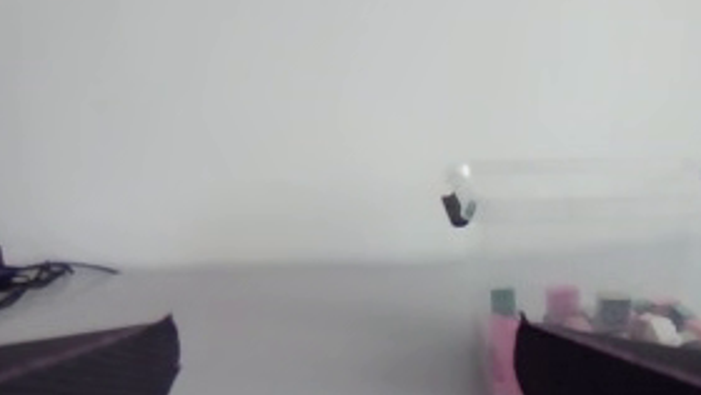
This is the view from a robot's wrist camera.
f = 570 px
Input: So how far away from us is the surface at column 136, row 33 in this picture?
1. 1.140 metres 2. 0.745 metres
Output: 2
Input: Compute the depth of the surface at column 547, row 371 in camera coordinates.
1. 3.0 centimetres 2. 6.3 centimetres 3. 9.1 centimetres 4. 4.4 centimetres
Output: 3
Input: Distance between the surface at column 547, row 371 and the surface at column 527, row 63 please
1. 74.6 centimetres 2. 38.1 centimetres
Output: 1
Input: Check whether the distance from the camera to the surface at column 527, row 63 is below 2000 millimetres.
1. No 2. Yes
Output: 2
